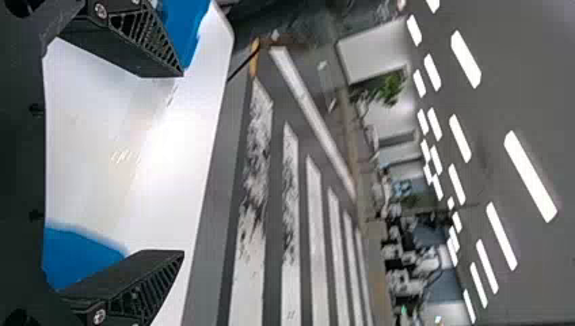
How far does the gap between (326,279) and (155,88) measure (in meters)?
3.521

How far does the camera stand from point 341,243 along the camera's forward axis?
4651 millimetres

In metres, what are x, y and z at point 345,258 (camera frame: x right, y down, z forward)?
(0.850, 1.538, 4.666)

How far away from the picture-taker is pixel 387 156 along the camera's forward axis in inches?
355.77

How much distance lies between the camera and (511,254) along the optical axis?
447.9 cm

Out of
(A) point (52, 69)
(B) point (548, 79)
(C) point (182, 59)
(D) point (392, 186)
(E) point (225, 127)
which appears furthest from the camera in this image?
(D) point (392, 186)

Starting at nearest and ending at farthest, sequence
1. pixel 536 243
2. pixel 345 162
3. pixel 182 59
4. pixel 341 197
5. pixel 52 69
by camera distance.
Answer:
1. pixel 52 69
2. pixel 182 59
3. pixel 536 243
4. pixel 341 197
5. pixel 345 162

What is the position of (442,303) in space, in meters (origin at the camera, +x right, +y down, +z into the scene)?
(3.621, 3.393, 6.988)

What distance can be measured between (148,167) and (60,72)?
0.567 feet

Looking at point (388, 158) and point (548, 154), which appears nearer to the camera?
point (548, 154)

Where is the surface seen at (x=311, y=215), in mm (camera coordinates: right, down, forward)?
(242, 658, 3632)

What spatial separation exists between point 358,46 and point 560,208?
21.502 feet

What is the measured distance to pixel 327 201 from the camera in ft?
14.825

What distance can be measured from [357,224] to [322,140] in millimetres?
2139

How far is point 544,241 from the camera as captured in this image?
3.618 m

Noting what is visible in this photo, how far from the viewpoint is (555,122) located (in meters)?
3.038

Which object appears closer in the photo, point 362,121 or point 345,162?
point 345,162

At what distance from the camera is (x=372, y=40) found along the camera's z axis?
8327mm

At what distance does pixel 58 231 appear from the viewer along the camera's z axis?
0.876 ft

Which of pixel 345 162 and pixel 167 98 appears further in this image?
pixel 345 162

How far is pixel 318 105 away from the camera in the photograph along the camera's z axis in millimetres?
5499

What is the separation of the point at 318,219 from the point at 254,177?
1.674 metres

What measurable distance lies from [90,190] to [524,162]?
462.7 centimetres
